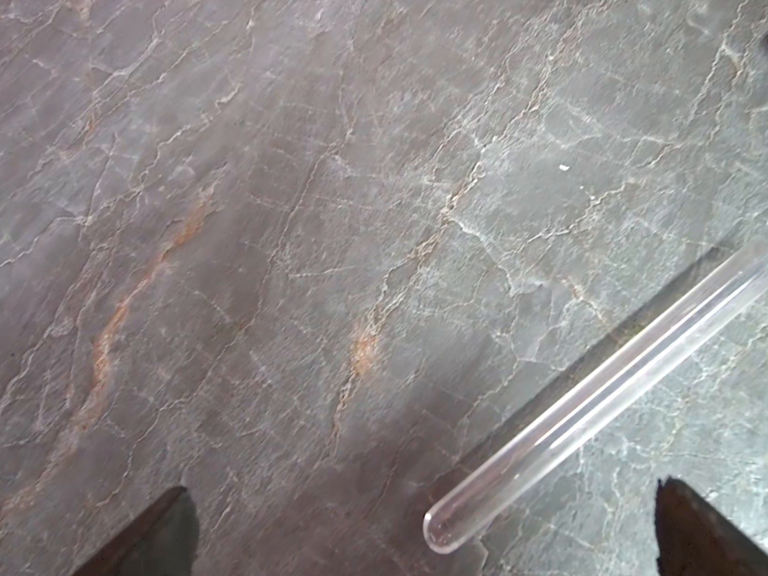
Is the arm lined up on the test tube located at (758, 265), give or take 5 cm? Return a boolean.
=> False
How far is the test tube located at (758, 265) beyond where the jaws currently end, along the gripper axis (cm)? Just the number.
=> 8.7
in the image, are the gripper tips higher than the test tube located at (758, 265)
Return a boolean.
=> False
